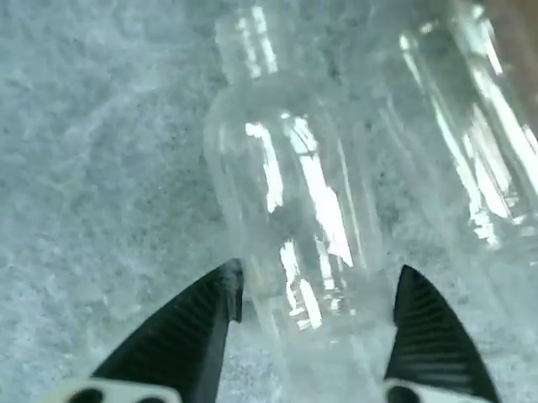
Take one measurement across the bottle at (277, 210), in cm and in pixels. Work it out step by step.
Physical span ≈ 5.0 cm
Endpoints: (228, 225), (368, 184)
Span in pixels = √((368 − 228)² + (225 − 184)²) = 146 px
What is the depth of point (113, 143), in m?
0.123
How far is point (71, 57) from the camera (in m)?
0.113
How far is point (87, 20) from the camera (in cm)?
11.0
